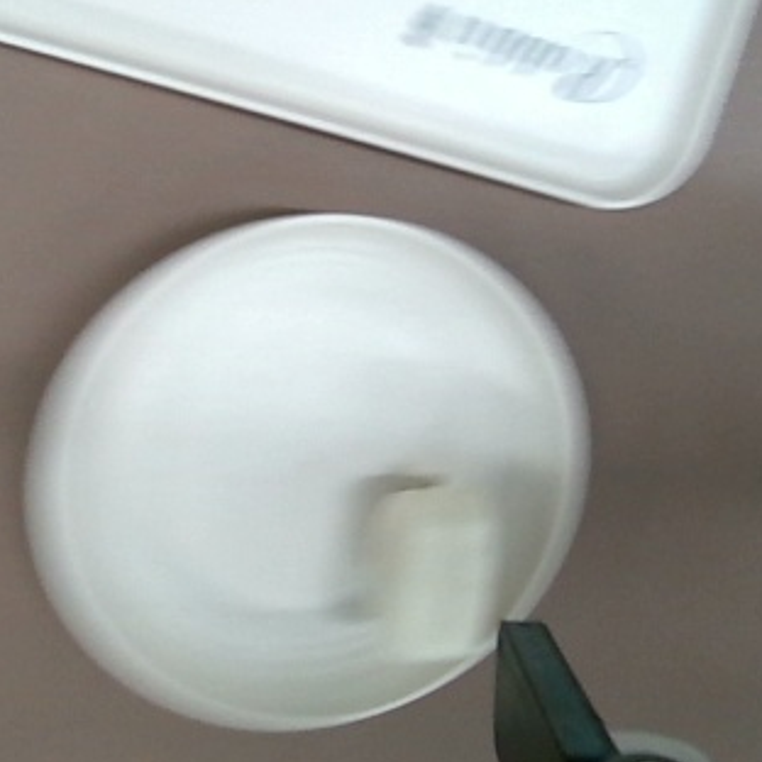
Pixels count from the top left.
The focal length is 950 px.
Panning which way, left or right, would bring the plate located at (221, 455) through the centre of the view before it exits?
left
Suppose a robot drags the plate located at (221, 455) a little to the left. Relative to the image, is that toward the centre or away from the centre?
away from the centre
